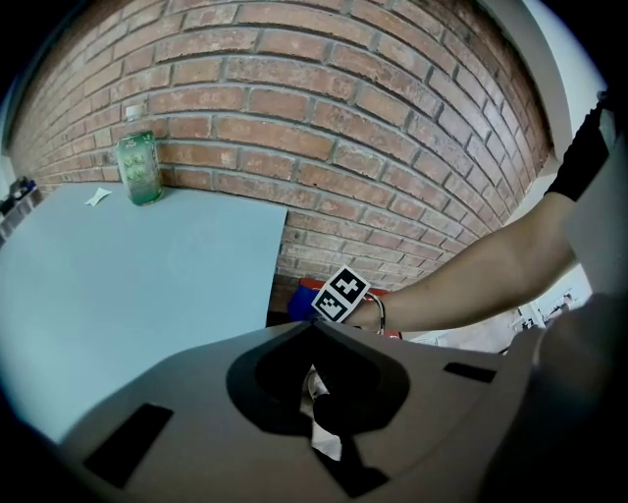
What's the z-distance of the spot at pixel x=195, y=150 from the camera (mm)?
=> 235 mm
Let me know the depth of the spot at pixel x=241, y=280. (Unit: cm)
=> 18.9 cm
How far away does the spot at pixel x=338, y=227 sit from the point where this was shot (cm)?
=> 39.9 cm
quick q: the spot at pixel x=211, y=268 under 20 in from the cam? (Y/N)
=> Y
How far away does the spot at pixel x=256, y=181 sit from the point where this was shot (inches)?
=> 11.8 in
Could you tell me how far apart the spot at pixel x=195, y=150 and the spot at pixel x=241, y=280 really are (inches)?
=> 12.0 in
